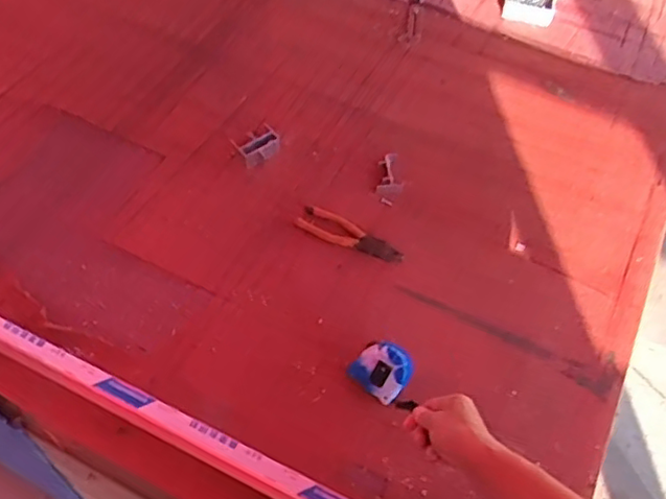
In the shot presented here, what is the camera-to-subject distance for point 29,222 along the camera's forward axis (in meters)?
0.986

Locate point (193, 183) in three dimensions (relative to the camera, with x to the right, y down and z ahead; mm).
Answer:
(-221, -106, 1031)

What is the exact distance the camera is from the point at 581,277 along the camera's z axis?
3.105 feet

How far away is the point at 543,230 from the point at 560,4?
1.564 feet

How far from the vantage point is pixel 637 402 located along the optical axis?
154.0cm

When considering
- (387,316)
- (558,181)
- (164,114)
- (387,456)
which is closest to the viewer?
(387,456)

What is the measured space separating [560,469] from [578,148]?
51.5 centimetres

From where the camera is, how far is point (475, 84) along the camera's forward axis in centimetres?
120.0

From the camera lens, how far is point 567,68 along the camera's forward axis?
114.3cm

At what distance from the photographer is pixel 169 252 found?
3.158 ft

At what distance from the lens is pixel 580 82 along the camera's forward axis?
113.6 centimetres

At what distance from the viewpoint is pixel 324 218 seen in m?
1.007

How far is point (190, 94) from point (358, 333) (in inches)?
22.05

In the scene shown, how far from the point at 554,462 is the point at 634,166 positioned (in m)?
0.507

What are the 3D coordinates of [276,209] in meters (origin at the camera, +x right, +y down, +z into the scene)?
(-0.089, -0.064, 1.023)

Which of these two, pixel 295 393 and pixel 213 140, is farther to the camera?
pixel 213 140

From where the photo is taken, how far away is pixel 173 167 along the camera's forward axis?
1053 millimetres

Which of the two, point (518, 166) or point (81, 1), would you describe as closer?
point (518, 166)

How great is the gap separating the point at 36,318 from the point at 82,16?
25.30 inches

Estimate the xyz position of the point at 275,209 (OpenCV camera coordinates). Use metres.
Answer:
(-0.091, -0.064, 1.023)

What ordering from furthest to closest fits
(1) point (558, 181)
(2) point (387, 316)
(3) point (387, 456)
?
(1) point (558, 181)
(2) point (387, 316)
(3) point (387, 456)

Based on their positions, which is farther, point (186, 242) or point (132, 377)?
point (186, 242)

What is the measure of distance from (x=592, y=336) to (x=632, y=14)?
62.7 cm
